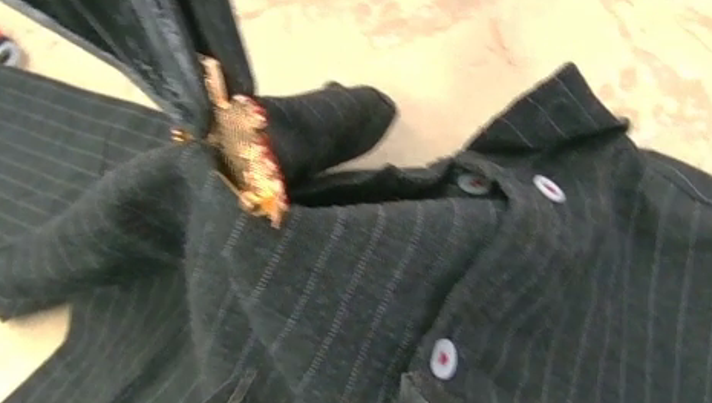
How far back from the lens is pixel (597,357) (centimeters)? 26.6
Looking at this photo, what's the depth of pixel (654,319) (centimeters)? 27.3
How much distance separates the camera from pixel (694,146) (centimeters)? 31.1
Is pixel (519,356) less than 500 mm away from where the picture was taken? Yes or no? Yes
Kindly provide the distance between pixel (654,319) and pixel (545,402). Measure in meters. 0.062
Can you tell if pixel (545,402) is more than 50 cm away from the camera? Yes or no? No
